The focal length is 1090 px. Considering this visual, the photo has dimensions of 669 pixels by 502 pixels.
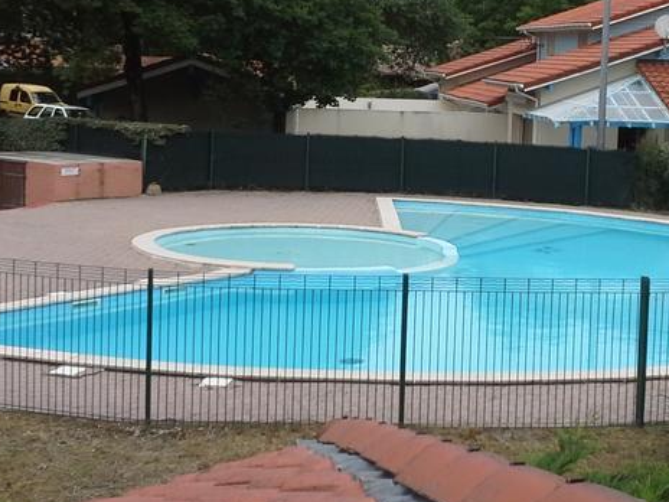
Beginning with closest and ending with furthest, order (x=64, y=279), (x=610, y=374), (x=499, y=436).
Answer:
(x=499, y=436)
(x=610, y=374)
(x=64, y=279)

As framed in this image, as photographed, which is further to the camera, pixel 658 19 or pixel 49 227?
pixel 658 19

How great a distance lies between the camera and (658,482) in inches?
167

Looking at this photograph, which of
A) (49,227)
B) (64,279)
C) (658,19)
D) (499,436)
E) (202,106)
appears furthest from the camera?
(202,106)

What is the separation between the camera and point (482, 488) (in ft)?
11.6

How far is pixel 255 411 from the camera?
11.5 meters

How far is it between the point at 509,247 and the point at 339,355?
11.0 metres

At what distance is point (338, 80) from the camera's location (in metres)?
33.6

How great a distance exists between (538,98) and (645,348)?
22.8 m

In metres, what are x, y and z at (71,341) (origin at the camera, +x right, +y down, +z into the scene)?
(-3.55, 1.20, 15.29)

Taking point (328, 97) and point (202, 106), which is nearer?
point (328, 97)

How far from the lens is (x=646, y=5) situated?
3707 cm

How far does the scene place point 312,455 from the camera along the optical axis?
5.75m

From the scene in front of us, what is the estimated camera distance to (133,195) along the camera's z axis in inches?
1165

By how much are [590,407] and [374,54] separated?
75.8ft

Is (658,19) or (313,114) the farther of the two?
(313,114)

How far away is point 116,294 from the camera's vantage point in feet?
54.8

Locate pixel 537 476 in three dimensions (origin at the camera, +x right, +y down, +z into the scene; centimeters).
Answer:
(63, 70, 342)

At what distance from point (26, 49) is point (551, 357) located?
81.0 ft

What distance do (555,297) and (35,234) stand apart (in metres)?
11.1

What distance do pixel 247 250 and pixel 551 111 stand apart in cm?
1155

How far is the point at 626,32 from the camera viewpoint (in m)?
36.2

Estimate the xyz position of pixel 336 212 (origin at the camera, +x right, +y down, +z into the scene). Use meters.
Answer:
(0.07, -0.99, 27.96)
